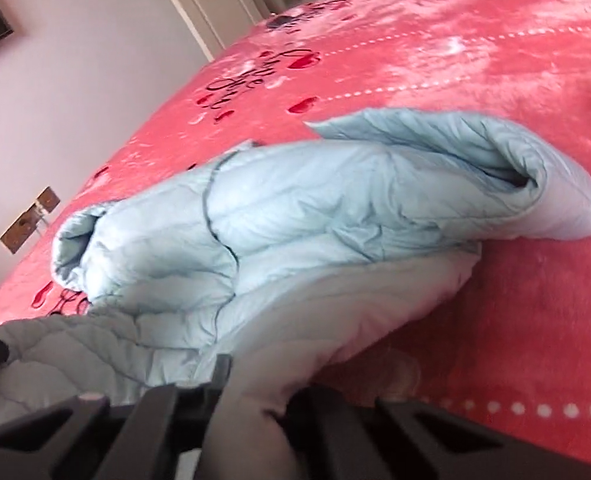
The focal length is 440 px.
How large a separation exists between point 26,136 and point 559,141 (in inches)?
70.46

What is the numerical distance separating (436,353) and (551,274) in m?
0.11

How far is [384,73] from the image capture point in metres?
0.64

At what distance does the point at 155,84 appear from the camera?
2159 mm

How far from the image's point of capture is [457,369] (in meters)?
0.26

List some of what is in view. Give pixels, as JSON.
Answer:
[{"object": "jacket", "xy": [338, 214]}]

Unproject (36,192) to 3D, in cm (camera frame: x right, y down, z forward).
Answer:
(-103.0, -20.1, 154.5)

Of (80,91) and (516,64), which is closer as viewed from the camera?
(516,64)

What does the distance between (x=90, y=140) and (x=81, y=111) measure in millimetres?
142

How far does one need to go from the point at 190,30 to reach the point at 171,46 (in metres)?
0.21

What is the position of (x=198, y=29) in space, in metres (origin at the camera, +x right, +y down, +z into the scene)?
(-0.547, -1.265, 2.377)

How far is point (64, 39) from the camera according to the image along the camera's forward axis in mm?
1671

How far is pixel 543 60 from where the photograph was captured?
0.49 metres

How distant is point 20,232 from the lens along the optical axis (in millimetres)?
1469

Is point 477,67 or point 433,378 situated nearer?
point 433,378

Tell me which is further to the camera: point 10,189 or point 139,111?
point 139,111

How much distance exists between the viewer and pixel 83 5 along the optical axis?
5.748 feet

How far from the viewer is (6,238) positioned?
141.3cm
